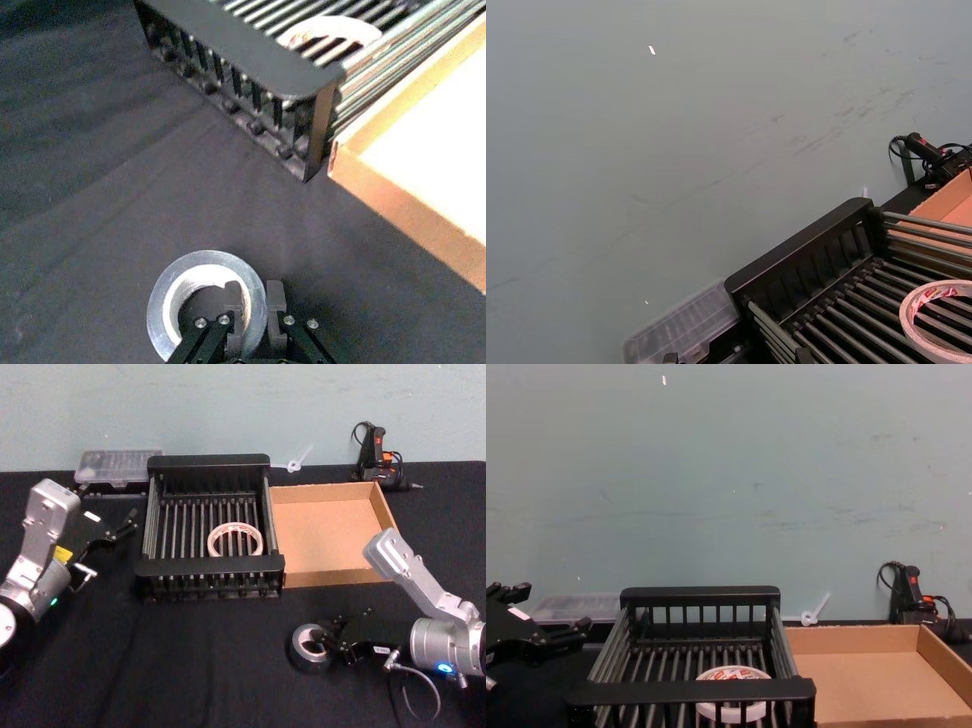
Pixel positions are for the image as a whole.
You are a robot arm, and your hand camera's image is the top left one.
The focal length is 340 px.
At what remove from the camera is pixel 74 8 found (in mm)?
411

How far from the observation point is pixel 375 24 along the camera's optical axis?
1.055ft

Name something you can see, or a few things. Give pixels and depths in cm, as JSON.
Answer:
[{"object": "silver tape", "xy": [191, 296], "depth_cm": 19.8}]

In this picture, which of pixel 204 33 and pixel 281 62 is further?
pixel 204 33

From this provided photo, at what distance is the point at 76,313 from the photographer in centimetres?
20.4

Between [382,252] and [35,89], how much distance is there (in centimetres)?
34.1

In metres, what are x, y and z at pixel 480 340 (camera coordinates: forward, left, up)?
(0.173, -0.123, -0.083)

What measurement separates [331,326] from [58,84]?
32.5cm

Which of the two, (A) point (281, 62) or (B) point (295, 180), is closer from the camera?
(A) point (281, 62)

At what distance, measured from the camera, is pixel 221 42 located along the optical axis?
19.8 centimetres

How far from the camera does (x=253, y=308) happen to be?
6.76 inches

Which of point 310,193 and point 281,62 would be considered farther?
point 310,193

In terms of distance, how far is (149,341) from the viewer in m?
0.19

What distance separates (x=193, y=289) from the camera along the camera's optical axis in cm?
19.1

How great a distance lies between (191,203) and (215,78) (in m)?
0.11

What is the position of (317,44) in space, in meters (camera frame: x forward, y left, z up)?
(0.311, -0.068, 0.126)

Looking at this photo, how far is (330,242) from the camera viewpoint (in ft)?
0.70

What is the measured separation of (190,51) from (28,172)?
16.5 centimetres
